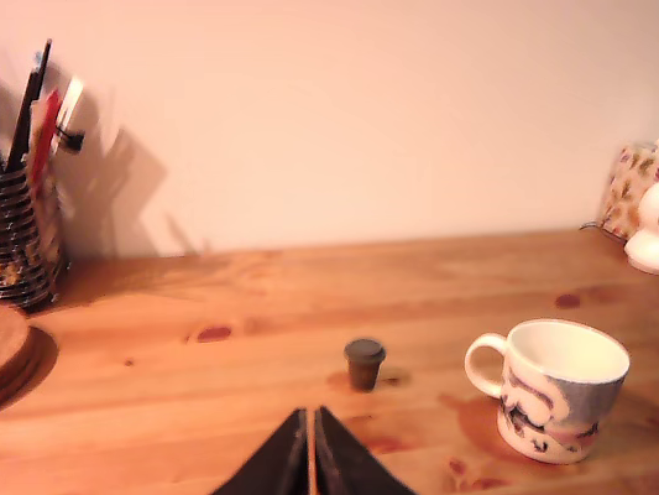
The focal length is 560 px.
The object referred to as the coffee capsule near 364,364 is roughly 0.05 meters long.
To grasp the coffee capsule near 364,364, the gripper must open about 0.03 meters.
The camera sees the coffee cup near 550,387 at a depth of 0.39 meters.
